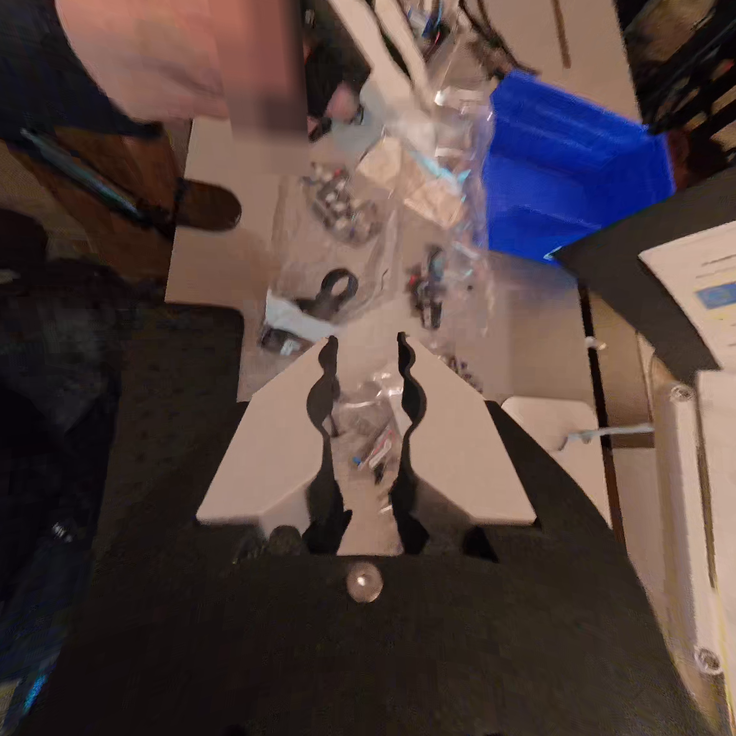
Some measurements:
> From where the camera sits, does the spot at pixel column 683, row 596 lie nearer than the spot at pixel column 476, row 162?
no
> What distance separates the spot at pixel column 683, row 596 from the spot at pixel column 6, row 342?
0.680 m
> Is the distance from the camera to the spot at pixel column 700, row 544 smaller than the distance from the camera to the spot at pixel column 437, row 313?
yes
> If you measured from the camera, would the spot at pixel column 6, row 342 or the spot at pixel column 308, row 606 be closer?
the spot at pixel column 308, row 606
> Where along the depth axis is the spot at pixel column 20, row 2, counting from the camera?
0.173 m
